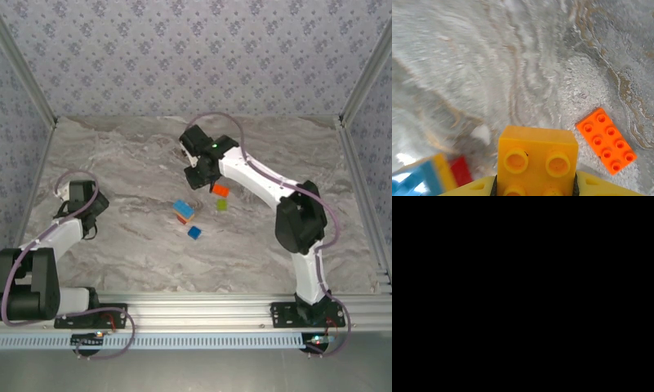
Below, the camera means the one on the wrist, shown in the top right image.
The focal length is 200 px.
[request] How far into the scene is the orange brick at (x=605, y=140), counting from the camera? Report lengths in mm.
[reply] 200 millimetres or so.
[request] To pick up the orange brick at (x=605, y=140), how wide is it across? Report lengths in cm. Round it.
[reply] About 3 centimetres.
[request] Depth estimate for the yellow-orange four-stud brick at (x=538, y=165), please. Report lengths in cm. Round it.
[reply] It's about 8 centimetres away.
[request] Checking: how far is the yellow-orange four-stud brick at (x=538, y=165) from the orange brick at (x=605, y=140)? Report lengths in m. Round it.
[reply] 0.14 metres or so.
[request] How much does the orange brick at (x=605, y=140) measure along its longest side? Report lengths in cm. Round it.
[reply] Looks like 6 centimetres.
